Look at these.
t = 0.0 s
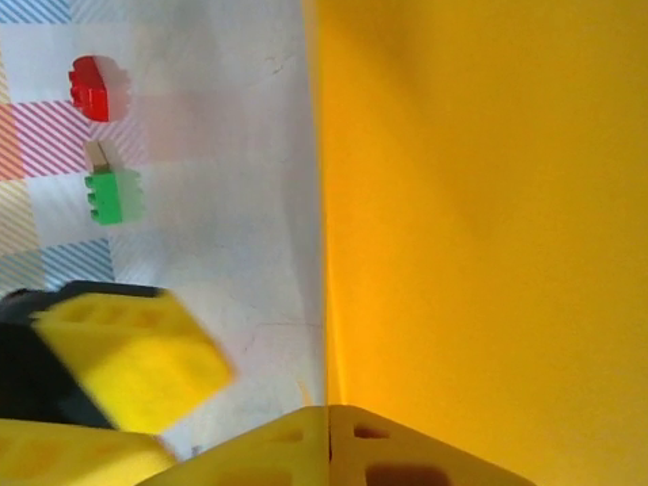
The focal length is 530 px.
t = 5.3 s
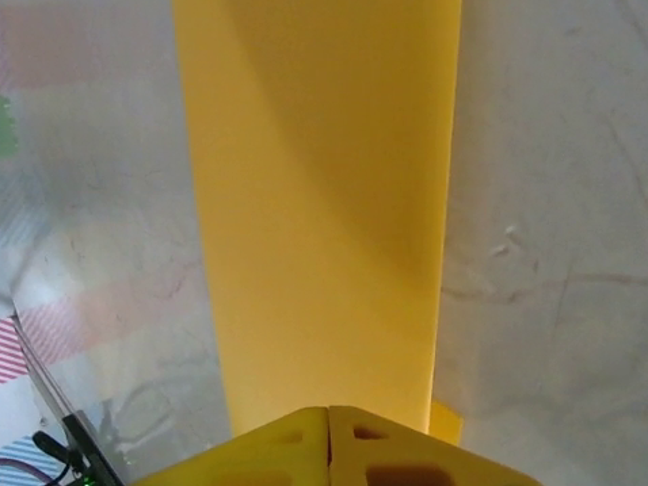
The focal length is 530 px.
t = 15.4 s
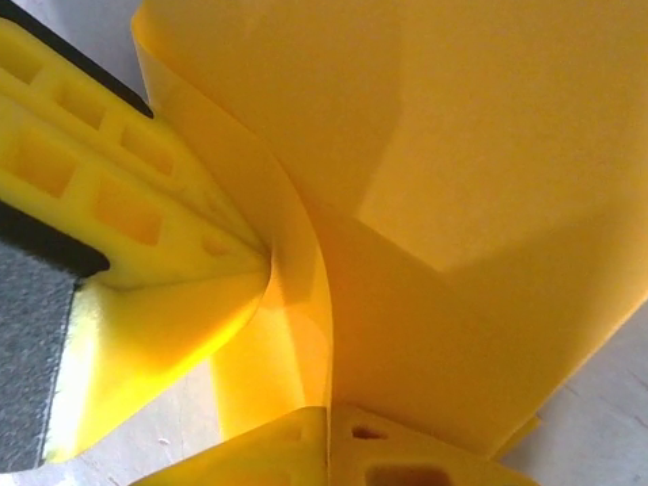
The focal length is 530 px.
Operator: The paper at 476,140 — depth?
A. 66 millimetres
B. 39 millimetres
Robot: A
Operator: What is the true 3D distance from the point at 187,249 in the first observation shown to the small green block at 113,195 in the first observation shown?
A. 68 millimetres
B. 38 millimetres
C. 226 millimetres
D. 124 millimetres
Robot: C
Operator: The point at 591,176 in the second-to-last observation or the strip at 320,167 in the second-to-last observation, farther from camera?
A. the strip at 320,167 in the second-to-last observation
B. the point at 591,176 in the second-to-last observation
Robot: A
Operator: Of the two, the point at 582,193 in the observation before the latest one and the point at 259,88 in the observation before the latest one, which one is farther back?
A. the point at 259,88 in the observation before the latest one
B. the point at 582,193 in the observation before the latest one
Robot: A
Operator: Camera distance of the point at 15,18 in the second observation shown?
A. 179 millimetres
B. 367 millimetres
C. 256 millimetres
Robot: C
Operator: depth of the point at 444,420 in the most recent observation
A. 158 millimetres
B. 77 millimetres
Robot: B
